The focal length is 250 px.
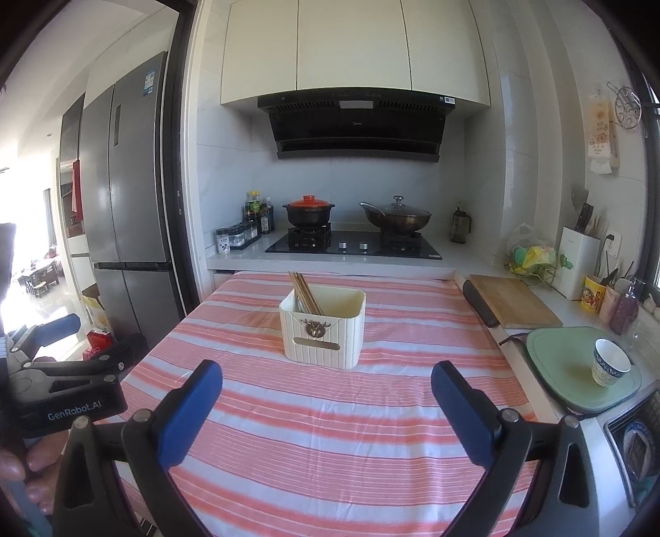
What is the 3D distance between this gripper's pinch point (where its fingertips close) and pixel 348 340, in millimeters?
353

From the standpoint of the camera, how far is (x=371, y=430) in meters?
0.36

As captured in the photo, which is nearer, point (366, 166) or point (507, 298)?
point (507, 298)

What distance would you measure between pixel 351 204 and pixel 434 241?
513mm

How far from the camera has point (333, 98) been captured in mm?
872

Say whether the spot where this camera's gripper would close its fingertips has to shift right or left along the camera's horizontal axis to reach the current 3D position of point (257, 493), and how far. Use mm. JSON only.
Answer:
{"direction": "left", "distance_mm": 96}

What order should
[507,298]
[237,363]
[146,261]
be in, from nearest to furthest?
[237,363], [507,298], [146,261]

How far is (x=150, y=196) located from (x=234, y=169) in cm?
47.8

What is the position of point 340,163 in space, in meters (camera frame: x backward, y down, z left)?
(-1.323, -0.691, -0.083)

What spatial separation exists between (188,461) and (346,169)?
1.44 meters

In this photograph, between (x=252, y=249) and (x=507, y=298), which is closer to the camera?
(x=507, y=298)

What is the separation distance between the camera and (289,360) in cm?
53.0

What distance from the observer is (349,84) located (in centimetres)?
82.1

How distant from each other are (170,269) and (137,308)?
456 millimetres

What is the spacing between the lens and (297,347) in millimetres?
511

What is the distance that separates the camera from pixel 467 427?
79 mm

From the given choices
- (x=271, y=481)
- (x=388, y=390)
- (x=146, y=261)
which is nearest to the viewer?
(x=271, y=481)

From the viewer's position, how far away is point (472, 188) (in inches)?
43.64

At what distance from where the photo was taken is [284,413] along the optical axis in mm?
397

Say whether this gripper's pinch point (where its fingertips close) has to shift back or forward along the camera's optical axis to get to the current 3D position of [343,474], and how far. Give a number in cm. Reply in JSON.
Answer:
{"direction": "forward", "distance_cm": 15.9}

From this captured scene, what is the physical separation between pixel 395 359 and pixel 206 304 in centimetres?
59.2

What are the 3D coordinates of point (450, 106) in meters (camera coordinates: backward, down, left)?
(-0.797, -0.777, -0.540)

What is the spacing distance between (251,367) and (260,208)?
3.523ft

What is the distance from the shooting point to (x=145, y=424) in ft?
0.21

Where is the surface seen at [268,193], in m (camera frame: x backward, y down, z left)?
(-1.440, -0.560, 0.348)

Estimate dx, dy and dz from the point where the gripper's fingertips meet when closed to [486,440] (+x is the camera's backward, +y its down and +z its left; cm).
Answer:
(6.6, 1.8, -5.6)
